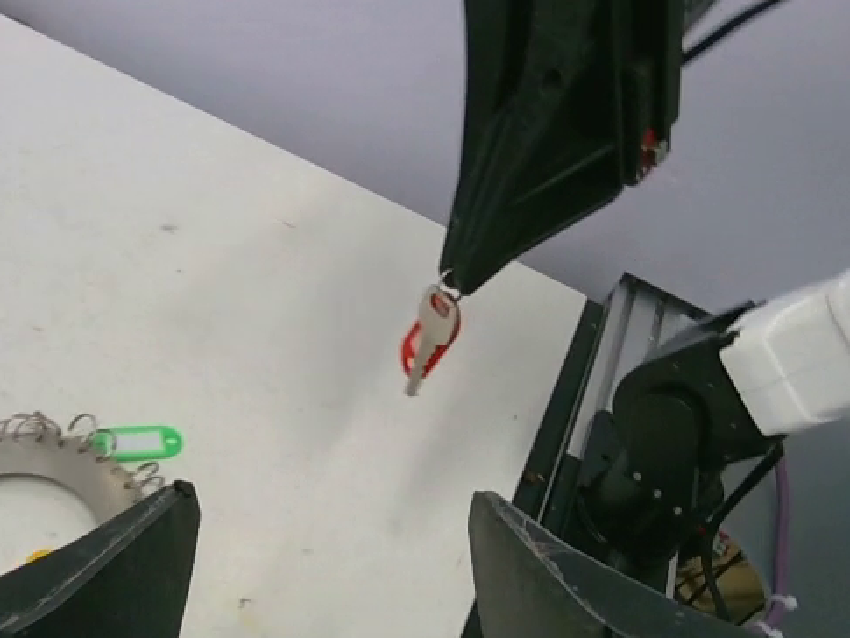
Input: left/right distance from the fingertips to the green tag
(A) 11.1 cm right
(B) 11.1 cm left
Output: B
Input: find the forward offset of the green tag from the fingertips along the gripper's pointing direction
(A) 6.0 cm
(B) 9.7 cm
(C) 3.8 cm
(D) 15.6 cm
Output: D
